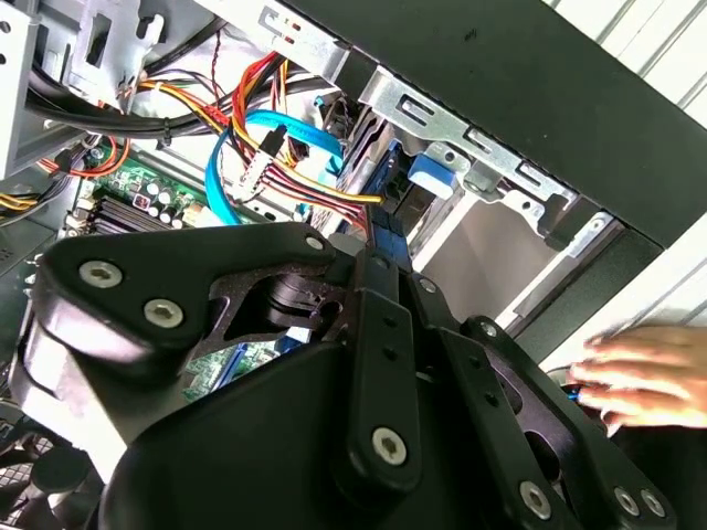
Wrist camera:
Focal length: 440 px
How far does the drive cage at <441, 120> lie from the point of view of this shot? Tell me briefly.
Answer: From where the picture was taken, the drive cage at <441, 120> is about 14cm away.
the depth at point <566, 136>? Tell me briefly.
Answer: From where the picture was taken, point <566, 136> is about 14cm away.
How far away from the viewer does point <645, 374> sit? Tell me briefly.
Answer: The distance from the camera to point <645, 374> is 37cm.
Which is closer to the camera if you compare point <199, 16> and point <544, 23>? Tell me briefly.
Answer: Looking at point <199, 16> and point <544, 23>, the camera sits closer to point <544, 23>.
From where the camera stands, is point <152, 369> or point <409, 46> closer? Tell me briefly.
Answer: In the depth comparison of point <152, 369> and point <409, 46>, the closer one is point <152, 369>.
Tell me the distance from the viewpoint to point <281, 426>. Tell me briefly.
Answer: Point <281, 426> is at a depth of 7cm.
